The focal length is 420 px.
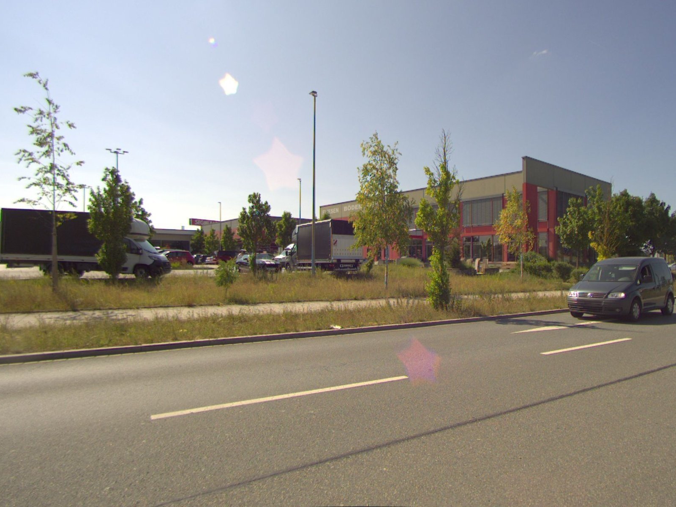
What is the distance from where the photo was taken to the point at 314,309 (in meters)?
11.9

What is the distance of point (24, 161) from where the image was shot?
1339cm

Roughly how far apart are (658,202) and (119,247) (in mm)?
55252

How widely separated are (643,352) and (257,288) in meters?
12.2

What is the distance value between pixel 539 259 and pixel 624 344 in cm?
3035

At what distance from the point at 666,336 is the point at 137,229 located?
73.1ft

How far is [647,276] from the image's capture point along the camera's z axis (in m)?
11.8

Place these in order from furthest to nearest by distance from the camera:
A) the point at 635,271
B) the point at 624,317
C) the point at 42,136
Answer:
the point at 42,136
the point at 635,271
the point at 624,317

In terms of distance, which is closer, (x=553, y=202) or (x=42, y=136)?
(x=42, y=136)

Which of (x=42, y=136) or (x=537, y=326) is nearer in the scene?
(x=537, y=326)

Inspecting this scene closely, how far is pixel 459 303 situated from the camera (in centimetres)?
1260

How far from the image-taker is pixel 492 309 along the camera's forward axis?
490 inches

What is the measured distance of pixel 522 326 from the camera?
9.77m

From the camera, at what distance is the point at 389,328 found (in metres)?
9.55

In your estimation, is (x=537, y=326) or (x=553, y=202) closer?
(x=537, y=326)

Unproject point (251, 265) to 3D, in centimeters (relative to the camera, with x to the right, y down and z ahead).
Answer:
(-469, 61, 2313)

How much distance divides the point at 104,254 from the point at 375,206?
41.2ft

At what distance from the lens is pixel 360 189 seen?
757 inches

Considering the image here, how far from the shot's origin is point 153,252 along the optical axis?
22.1 metres

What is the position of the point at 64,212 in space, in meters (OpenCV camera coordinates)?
(-8.86, -1.28, 14.19)

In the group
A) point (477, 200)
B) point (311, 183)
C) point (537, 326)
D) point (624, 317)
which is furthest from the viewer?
point (477, 200)

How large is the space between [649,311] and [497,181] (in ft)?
134

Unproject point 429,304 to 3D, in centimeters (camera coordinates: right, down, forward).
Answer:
(294, 158, 1312)
